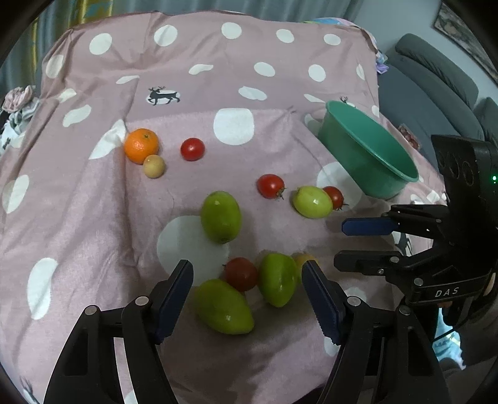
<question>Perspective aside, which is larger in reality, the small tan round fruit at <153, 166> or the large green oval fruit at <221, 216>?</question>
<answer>the large green oval fruit</answer>
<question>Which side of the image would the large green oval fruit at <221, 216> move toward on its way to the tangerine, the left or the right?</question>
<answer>left</answer>
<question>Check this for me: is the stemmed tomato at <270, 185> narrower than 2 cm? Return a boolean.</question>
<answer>false</answer>
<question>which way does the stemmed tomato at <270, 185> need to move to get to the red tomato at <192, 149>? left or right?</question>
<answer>left</answer>
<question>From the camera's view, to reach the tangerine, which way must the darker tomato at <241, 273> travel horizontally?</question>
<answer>left</answer>
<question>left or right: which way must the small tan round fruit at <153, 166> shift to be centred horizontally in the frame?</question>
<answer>right</answer>
